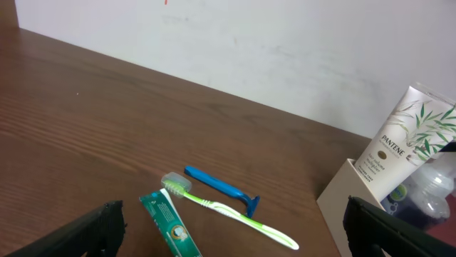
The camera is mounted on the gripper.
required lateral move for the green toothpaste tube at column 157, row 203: Left
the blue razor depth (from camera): 0.328 m
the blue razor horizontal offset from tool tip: Left: 0.050 m
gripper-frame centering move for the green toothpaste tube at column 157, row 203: Left: 0.083 m, then down: 0.124 m
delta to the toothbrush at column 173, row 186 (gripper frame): Left: 0.071 m, then down: 0.123 m, then forward: 0.161 m
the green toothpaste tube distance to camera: 0.270 m
